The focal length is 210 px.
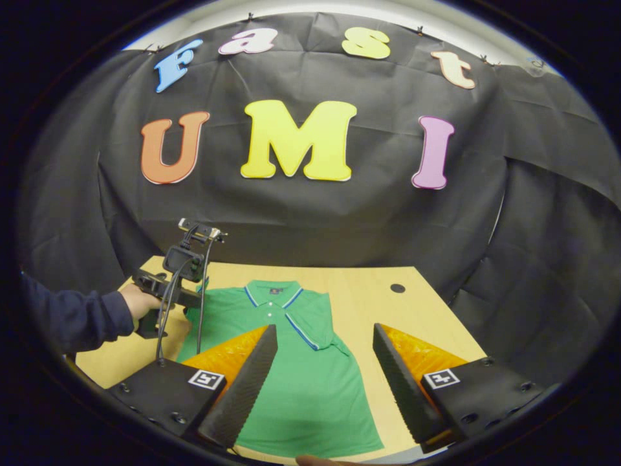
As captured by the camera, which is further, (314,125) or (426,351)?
(314,125)

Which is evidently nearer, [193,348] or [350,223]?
[193,348]

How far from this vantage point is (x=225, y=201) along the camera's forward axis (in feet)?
2.195

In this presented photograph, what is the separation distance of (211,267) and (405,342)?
769 mm

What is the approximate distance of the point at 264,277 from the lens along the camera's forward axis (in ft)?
2.293

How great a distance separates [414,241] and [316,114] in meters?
0.642

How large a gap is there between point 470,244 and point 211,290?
41.68 inches

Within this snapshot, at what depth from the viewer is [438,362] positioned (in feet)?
0.238

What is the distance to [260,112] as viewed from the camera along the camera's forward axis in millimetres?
573

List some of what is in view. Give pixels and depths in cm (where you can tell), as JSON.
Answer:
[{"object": "dark blue sleeve", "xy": [79, 316]}, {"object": "shirt", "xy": [306, 389], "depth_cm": 29.5}]

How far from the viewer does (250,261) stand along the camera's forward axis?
0.771 metres

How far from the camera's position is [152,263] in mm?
675

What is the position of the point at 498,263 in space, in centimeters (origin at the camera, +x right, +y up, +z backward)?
(84.7, -14.7, -63.8)

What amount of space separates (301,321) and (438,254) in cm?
64.8

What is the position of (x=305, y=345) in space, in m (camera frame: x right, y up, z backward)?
(-0.016, -0.295, -0.419)

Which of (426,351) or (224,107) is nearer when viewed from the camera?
(426,351)

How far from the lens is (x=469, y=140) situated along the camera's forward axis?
22.12 inches

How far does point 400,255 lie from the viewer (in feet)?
2.532
